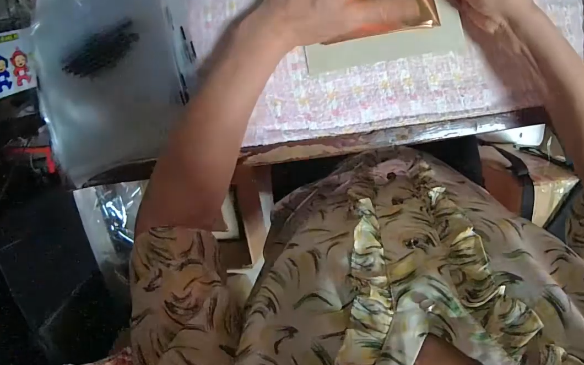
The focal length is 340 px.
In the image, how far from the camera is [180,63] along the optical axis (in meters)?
0.331

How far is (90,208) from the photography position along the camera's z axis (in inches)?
39.56

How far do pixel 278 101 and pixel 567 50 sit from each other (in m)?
0.296

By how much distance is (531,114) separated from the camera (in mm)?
318

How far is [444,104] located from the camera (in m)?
0.332

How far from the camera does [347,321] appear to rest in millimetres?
214

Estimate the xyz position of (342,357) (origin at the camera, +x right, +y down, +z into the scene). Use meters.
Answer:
(0.025, 0.109, 0.189)

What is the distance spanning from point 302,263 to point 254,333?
6.9 cm

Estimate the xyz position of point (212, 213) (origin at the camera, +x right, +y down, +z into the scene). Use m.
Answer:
(-0.081, 0.032, 0.335)

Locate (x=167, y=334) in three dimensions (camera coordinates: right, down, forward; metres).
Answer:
(-0.099, 0.115, 0.225)

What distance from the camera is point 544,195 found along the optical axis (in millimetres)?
520

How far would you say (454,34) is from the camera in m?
0.293

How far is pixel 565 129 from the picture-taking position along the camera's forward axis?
0.258 meters

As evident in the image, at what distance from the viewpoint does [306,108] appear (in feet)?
1.132
